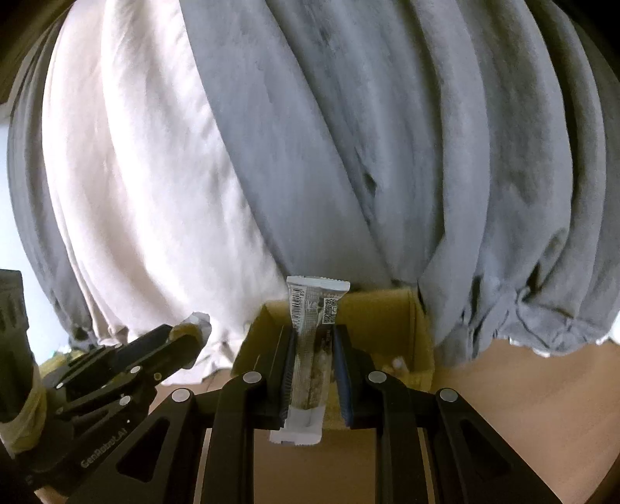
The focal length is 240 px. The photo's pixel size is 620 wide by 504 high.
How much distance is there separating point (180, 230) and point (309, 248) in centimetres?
17.5

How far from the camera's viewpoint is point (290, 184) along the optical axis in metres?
0.26

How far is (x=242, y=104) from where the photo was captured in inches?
9.22

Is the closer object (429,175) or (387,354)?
(429,175)

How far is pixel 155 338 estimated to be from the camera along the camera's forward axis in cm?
13.6

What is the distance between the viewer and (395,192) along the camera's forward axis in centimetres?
23.3

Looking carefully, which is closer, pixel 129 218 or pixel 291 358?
pixel 291 358

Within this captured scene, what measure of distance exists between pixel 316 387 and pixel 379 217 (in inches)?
7.78

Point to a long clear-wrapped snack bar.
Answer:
[312, 349]

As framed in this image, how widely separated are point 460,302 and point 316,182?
0.23 meters

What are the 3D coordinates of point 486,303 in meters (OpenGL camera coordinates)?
(0.240, -0.051, -0.266)

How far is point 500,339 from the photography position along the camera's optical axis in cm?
33.4

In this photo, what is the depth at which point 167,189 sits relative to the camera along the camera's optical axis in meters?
0.25

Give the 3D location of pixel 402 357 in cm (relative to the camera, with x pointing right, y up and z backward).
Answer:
(15.4, -15.6, -37.0)

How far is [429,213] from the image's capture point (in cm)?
25.1

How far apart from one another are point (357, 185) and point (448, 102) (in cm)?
13.6

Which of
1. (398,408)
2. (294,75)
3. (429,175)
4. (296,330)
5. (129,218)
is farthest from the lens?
(129,218)

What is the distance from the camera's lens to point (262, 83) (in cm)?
19.4
